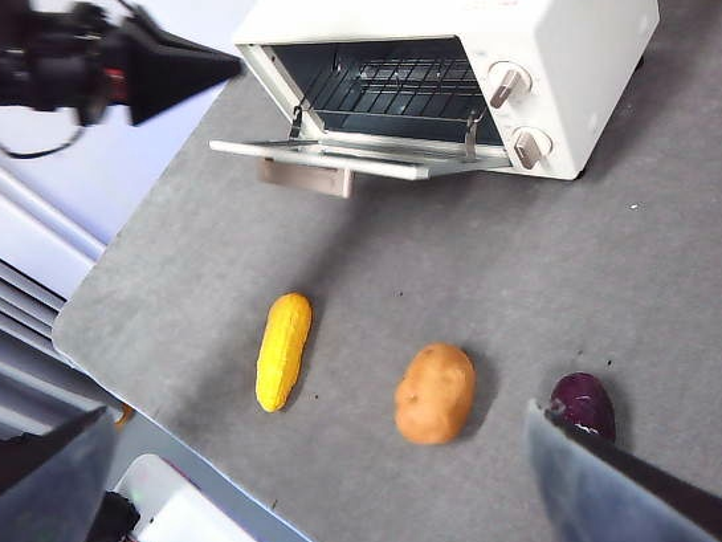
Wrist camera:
In reality, the yellow vegetable at 289,314 is 44 mm wide.
The estimate for the length of the yellow vegetable at 289,314 is 130 mm.
The yellow vegetable at 289,314 sits 645 mm from the camera.
